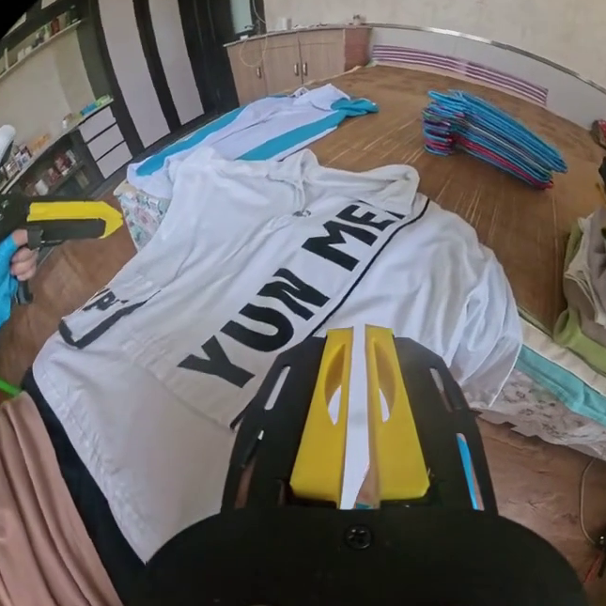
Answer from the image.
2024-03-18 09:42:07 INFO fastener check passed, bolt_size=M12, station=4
Question: The spot at pixel (x=463, y=186) vs the spot at pixel (x=240, y=305): is the first one farther from the camera? Write 1 for yes and 0 for no.
Answer: 1

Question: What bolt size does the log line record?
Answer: The log line records a bolt size of M12.

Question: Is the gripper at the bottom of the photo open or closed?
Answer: Its yellow jaws are nearly closed, with just a narrow gap between them.

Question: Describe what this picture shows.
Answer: A gripper with yellow jaws is held over a white garment with black lettering on a bed-like surface, with other clothes, a stack of blue and red items and some cabinets around it.

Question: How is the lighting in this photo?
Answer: The room is fairly evenly lit, and the white garment is bright and easy to see.

